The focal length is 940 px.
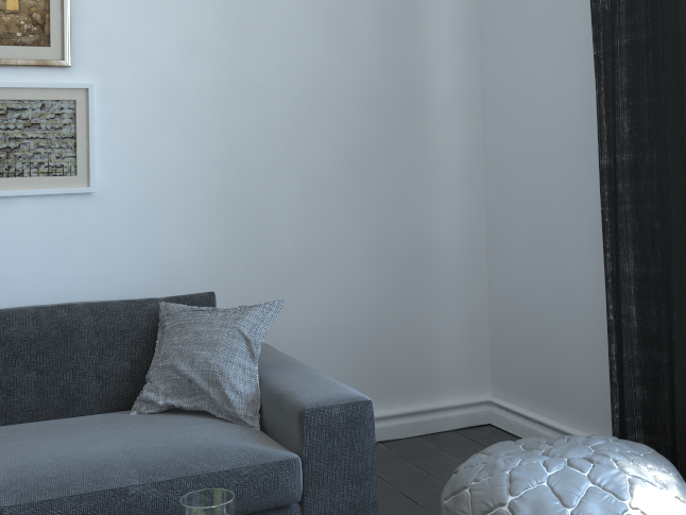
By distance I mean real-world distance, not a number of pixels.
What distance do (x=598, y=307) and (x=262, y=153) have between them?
142cm

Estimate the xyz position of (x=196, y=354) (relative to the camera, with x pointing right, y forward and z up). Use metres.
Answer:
(-0.45, 3.01, -0.29)

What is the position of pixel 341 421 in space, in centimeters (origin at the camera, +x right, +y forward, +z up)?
(0, 268, -45)

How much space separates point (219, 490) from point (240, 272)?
77.6 inches

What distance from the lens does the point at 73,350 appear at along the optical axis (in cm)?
311

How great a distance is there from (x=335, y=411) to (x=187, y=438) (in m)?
0.42

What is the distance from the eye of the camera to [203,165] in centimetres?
365

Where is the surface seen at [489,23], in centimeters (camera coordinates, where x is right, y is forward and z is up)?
(64, 398, 102)

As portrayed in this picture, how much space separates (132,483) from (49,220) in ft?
4.34

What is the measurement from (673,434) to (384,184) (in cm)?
159

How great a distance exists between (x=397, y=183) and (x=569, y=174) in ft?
2.53

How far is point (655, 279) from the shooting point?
292cm

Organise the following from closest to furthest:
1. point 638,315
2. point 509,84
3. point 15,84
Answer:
point 638,315, point 15,84, point 509,84

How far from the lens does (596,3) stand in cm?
308

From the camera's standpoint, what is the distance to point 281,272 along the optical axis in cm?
380

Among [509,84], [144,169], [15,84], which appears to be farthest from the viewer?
[509,84]

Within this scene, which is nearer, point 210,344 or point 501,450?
point 501,450

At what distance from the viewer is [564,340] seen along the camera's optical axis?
12.0 feet

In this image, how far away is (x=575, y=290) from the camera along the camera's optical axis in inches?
140

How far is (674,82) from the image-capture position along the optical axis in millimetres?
2758

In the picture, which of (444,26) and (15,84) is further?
(444,26)

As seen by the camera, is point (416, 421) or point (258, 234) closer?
point (258, 234)

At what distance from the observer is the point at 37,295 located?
3464mm
